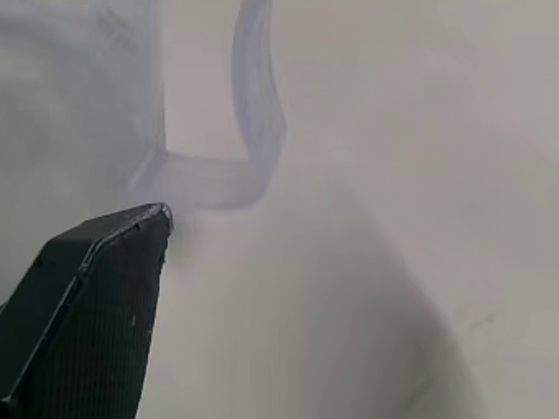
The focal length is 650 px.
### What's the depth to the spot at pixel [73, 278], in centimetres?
Estimated at 7.1 centimetres.

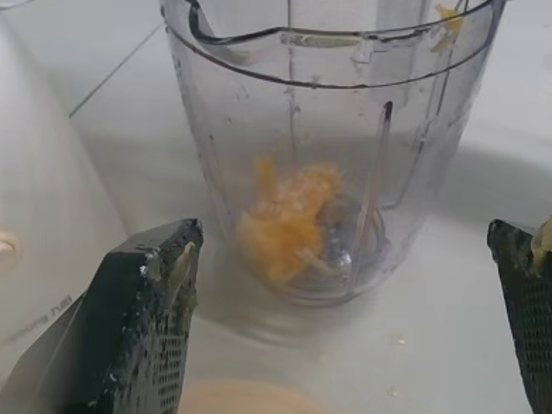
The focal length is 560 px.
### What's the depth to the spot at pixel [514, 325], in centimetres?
Estimated at 9.4 centimetres.

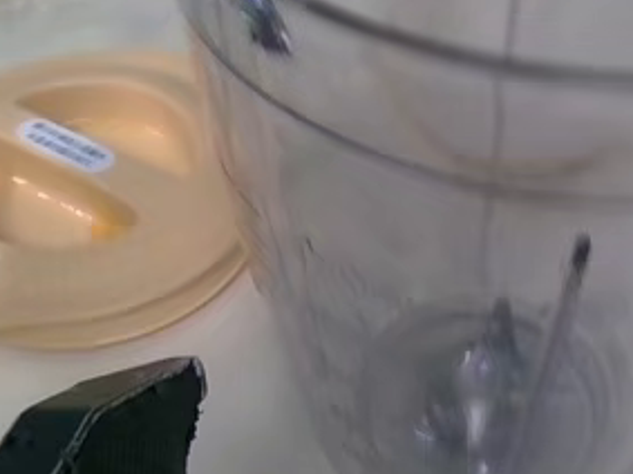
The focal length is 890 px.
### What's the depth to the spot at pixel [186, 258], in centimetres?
Estimated at 28.9 centimetres.

